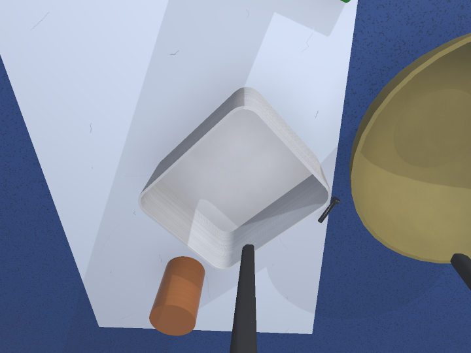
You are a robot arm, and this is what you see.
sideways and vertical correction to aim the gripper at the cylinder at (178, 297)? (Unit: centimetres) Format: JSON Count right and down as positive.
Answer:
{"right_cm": -10.2, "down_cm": 17.9}
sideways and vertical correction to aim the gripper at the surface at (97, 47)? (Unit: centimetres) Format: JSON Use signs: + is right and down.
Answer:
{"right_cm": -16.0, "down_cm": -4.1}
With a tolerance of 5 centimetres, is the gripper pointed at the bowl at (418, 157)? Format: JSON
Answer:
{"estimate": false}
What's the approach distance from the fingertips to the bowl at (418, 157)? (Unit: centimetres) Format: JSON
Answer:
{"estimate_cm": 17.3}
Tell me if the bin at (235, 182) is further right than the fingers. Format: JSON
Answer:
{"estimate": false}
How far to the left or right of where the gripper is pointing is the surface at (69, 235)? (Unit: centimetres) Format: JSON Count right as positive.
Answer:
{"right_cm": -23.4}
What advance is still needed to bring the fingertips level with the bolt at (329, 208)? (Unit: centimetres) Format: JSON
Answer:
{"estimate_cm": 17.1}
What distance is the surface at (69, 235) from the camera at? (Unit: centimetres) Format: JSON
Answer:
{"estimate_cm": 35.5}
